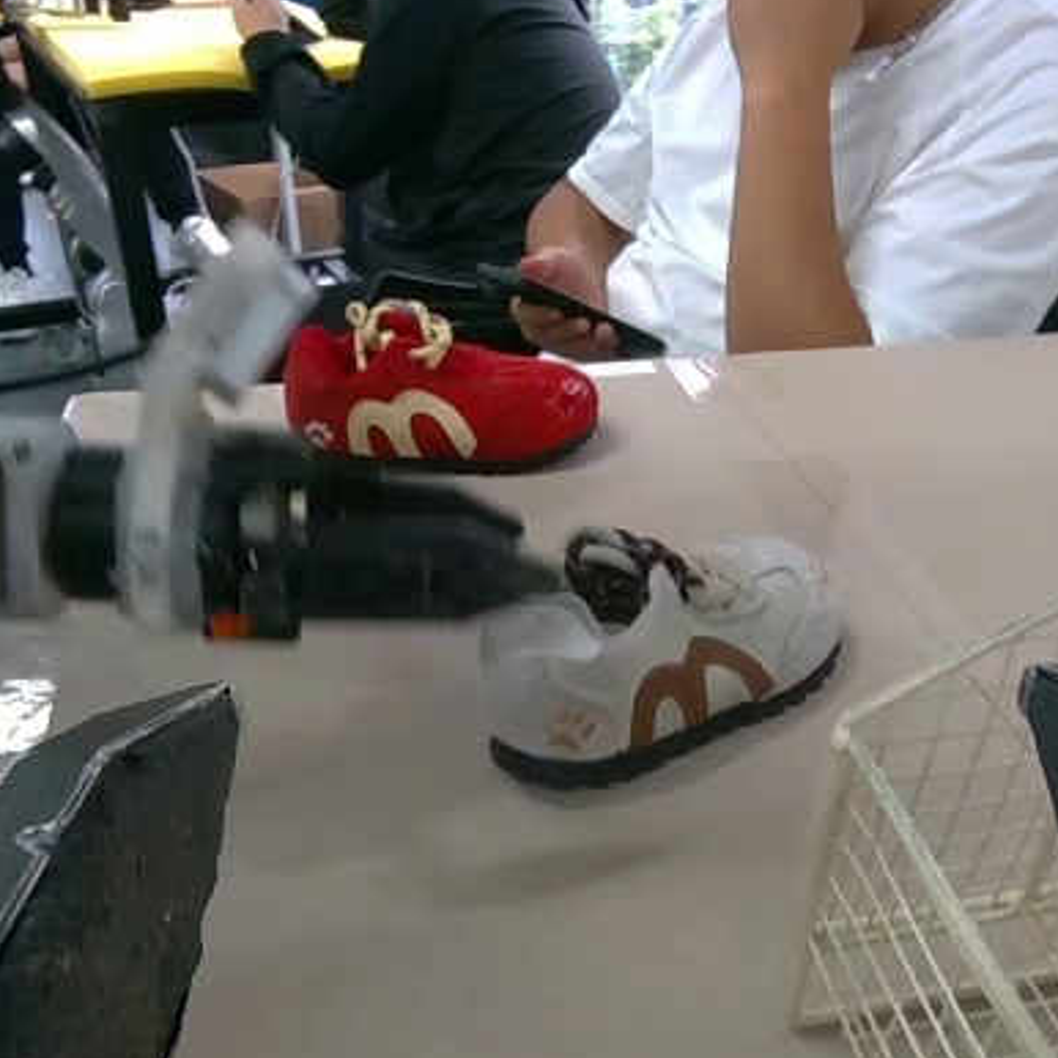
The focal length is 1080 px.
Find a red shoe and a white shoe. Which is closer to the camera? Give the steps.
Red shoe: at (393, 387), depth ≈ 52.5 cm
White shoe: at (667, 648), depth ≈ 33.7 cm
Depths: 33.7 < 52.5
Closer: white shoe
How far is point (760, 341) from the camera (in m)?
0.739
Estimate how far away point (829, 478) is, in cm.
53.4
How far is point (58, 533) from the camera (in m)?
0.298
